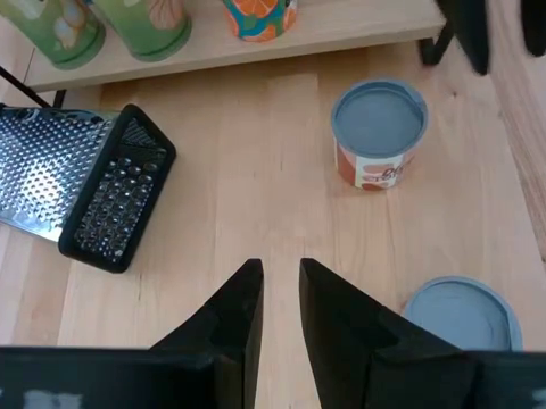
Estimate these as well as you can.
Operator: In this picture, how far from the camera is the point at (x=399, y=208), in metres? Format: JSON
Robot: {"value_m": 0.293}
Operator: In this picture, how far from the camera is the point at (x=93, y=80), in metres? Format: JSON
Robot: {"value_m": 0.349}
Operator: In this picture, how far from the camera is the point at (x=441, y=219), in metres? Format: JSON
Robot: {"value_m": 0.285}
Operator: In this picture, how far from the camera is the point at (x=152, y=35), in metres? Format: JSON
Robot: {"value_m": 0.310}
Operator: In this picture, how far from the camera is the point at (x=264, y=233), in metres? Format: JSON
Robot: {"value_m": 0.305}
